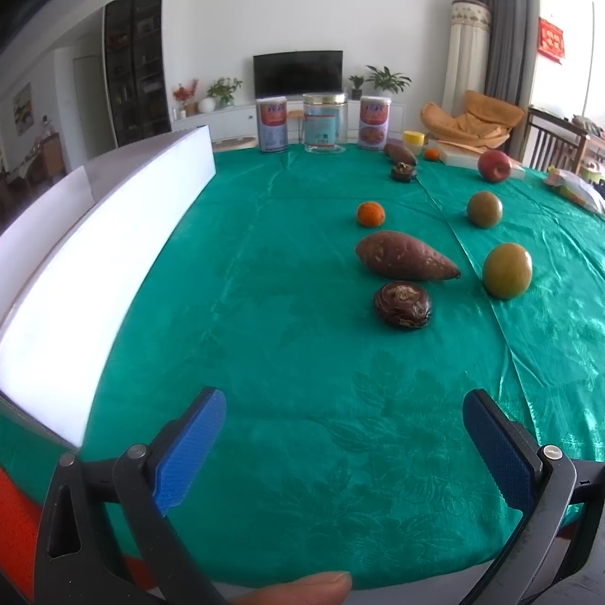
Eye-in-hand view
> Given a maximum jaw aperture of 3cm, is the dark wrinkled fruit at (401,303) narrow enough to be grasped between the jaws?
Nope.
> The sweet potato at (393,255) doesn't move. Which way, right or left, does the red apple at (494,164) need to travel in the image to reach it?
Left.
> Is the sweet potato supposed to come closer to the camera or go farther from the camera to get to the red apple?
Farther.
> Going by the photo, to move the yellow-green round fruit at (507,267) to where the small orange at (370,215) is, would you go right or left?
Left.
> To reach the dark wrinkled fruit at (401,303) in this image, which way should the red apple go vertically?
Down.
